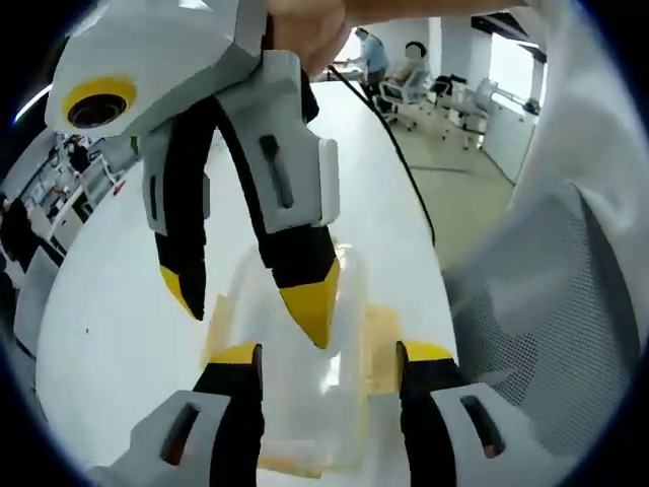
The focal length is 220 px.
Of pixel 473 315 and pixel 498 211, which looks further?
pixel 498 211

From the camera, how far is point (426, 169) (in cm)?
179.5

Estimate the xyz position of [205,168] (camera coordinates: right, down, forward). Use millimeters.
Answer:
(-327, -200, 471)

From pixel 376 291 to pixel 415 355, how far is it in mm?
147

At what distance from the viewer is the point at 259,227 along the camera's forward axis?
3.04 inches

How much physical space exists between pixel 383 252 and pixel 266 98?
9.15 inches

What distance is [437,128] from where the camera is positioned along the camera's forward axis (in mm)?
2528

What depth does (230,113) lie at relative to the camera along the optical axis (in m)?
0.06

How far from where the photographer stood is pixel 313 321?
3.63 inches

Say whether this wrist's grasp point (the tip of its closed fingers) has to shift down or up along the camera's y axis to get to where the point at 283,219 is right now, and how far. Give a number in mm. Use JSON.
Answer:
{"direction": "up", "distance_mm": 59}

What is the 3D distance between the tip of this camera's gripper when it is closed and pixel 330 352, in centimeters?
8.5

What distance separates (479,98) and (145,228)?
3.21 metres

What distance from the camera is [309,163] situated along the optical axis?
0.220ft

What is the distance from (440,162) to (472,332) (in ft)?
7.09

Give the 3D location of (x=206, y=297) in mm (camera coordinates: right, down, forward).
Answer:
(-157, 67, 236)

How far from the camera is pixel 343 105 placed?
0.75 m

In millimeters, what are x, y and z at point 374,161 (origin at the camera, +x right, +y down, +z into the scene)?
(91, -171, 412)

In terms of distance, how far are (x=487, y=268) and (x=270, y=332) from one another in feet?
0.82

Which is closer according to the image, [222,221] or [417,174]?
[222,221]

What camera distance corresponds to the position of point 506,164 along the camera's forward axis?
5.716 feet

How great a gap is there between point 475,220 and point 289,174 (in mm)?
1727

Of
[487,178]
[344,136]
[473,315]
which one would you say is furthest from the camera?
[487,178]

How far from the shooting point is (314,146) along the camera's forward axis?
0.07 m

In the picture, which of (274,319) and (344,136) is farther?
(344,136)

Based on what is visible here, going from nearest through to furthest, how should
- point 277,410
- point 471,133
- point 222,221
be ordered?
1. point 277,410
2. point 222,221
3. point 471,133

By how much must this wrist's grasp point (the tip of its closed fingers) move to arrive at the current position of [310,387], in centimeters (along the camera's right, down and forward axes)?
(-1.5, 8.1, 4.4)

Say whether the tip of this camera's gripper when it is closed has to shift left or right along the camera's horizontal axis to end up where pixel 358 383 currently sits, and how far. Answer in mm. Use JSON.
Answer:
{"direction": "right", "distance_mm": 29}
